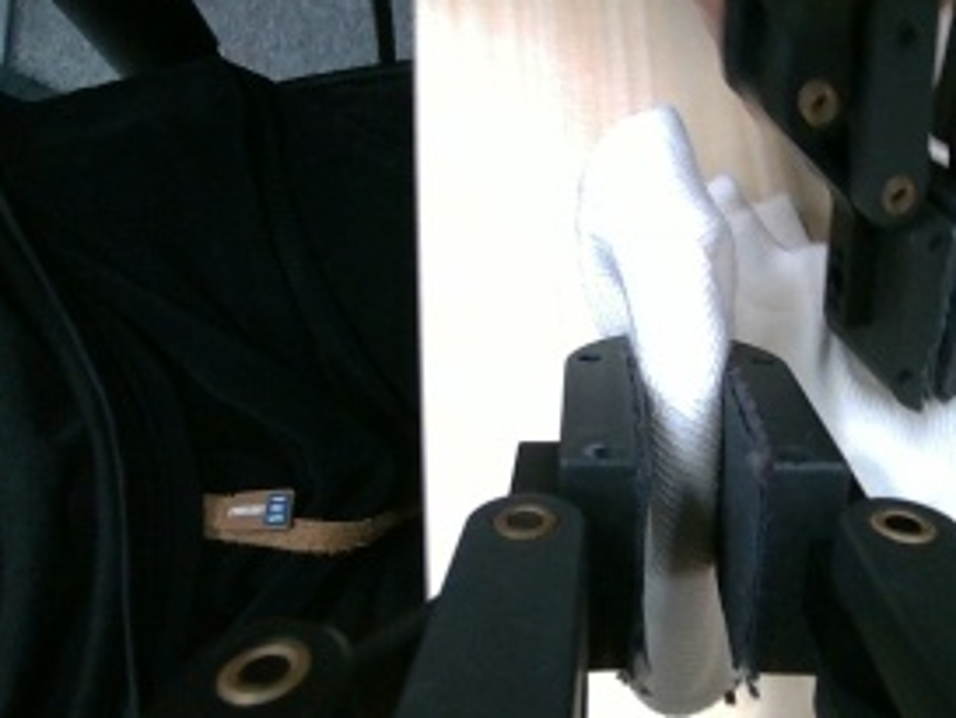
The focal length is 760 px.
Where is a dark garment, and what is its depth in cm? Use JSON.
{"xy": [134, 243], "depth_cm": 27.5}
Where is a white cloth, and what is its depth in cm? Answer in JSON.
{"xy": [702, 264], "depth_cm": 9.5}
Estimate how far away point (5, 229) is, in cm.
25.6
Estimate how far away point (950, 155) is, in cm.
12.4
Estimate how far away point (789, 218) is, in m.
0.169
